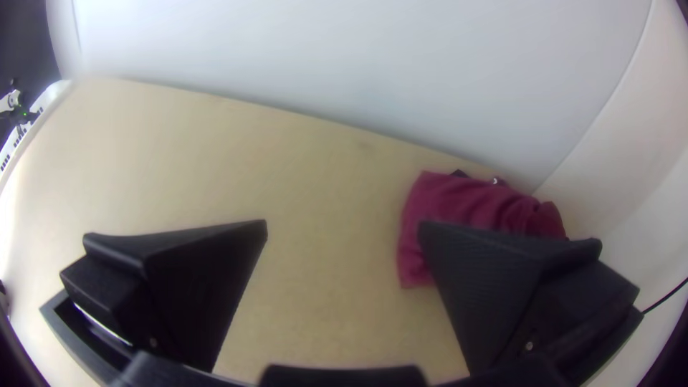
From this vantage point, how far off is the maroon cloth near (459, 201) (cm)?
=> 28.0 cm
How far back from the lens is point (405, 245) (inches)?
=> 11.2 in
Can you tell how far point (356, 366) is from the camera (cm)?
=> 20.0 cm
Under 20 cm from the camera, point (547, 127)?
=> Nope
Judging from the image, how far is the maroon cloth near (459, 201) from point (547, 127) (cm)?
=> 43.9 cm
